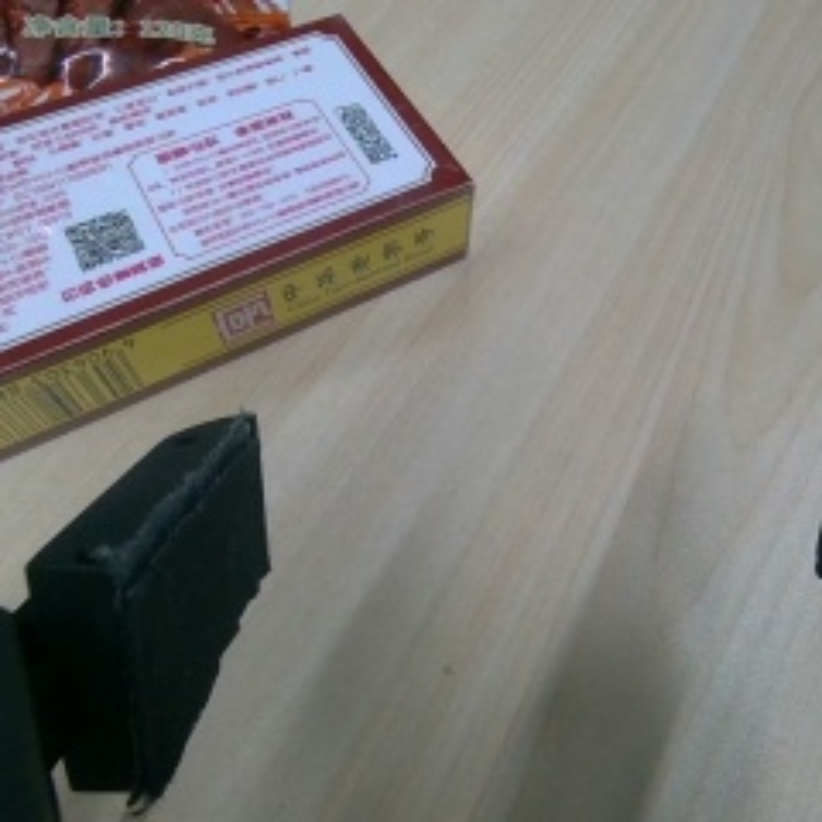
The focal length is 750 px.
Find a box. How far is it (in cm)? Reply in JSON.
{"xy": [11, 272], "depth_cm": 12.8}
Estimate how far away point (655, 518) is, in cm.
14.0
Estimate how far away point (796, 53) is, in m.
0.207
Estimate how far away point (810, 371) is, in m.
0.158
